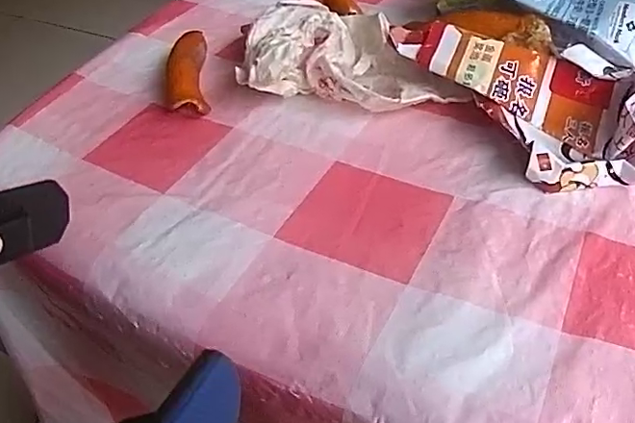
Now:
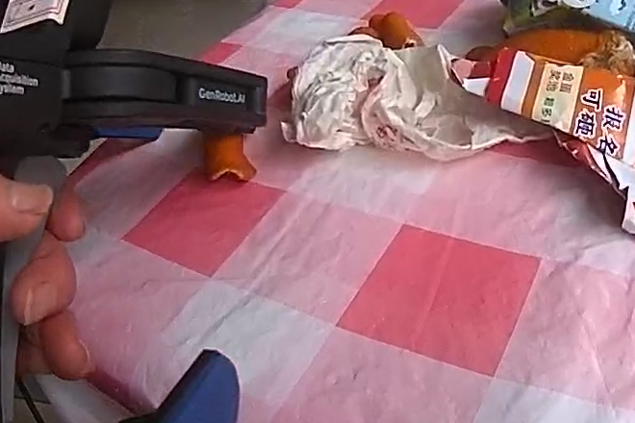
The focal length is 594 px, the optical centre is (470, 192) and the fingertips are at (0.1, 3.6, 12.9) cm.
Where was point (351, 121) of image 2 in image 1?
[297, 71]
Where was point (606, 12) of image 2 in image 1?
out of view
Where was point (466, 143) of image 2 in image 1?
[396, 97]
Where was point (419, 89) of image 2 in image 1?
[358, 51]
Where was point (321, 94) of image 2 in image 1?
[274, 45]
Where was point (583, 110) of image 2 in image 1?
[500, 77]
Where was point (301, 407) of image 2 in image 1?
[239, 301]
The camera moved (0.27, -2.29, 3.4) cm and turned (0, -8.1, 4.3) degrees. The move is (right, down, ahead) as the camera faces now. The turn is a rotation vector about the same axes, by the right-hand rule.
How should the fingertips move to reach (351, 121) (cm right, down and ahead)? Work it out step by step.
In image 1: (297, 71)
Lens distortion: too large to triangulate
Depth by eye: about 24.9 cm
Right of the camera: about -5.1 cm
Down from the camera: about -3.1 cm
Offset = (right, down, depth) - fingertips = (-5.1, -3.1, 24.9) - (0.1, 3.6, 12.9) = (-5.2, -6.7, 12.0) cm
Between the fingers? no
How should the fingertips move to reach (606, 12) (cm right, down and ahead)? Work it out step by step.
In image 1: out of view, so can't triangulate
Depth by eye: about 26.9 cm
Right of the camera: about 6.5 cm
Down from the camera: about -8.6 cm
Offset = (right, down, depth) - fingertips = (6.5, -8.6, 26.9) - (0.1, 3.6, 12.9) = (6.4, -12.2, 14.0) cm
Between the fingers? no
